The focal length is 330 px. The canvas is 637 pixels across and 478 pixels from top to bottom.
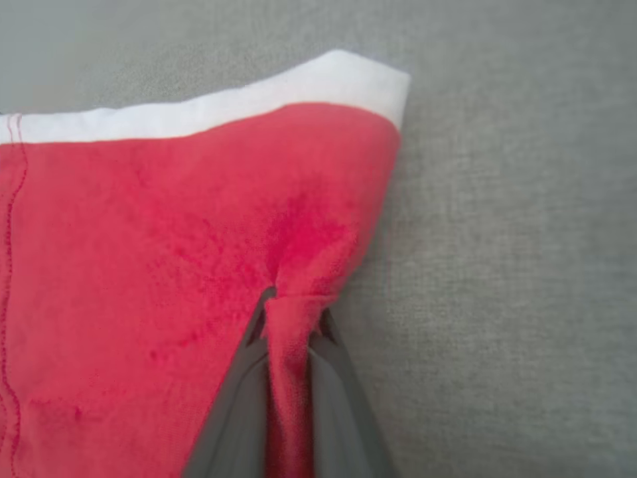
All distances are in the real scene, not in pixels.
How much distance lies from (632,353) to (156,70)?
28.5 centimetres

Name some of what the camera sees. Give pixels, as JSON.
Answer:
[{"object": "garment", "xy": [161, 265]}]

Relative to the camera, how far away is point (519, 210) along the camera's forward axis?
9.5cm

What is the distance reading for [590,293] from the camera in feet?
0.273

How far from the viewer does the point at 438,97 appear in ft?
0.381

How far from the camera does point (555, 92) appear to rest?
0.325 ft

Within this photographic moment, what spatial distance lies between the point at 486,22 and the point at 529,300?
9.1 cm

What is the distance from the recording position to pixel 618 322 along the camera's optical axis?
80 millimetres

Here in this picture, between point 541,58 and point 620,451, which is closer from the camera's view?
point 620,451

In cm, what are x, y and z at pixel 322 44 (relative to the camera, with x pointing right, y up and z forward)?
(0.1, 8.5, 15.1)

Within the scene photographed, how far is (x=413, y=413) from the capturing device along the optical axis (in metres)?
0.095

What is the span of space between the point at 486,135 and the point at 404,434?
3.66 inches

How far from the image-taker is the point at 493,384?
88mm

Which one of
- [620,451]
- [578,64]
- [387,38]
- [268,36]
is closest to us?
[620,451]

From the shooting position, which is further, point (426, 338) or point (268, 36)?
point (268, 36)

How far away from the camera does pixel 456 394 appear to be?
0.091 m

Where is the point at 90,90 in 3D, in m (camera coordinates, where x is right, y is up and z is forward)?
(-0.215, 0.141, 0.297)
